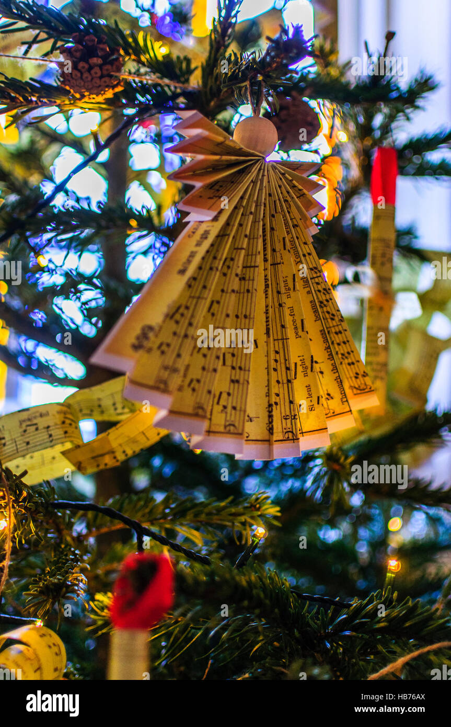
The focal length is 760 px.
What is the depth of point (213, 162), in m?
0.28
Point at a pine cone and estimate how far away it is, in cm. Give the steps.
Location: (91, 67)
Endpoints: (72, 35), (107, 97)
Apparent size = sqrt((107 - 72)**2 + (97 - 35)**2) = 71 px
Real size ~ 3.0 cm
Distance from the camera = focal length * real size / apparent size = 760 * 3.0 / 71 = 32.1 cm
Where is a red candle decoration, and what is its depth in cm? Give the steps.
Location: (382, 271)
Endpoints: (376, 415), (386, 147)
Apparent size = sqrt((386 - 376)**2 + (415 - 147)**2) = 268 px
Real size ~ 13.7 cm
Distance from the camera = focal length * real size / apparent size = 760 * 13.7 / 268 = 38.9 cm
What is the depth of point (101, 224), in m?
0.39
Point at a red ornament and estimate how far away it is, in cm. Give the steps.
Location: (142, 591)
Endpoints: (126, 628), (158, 555)
Apparent size = sqrt((158 - 126)**2 + (628 - 555)**2) = 80 px
Real size ~ 2.5 cm
Distance from the camera = focal length * real size / apparent size = 760 * 2.5 / 80 = 23.8 cm
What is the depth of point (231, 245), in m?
0.27
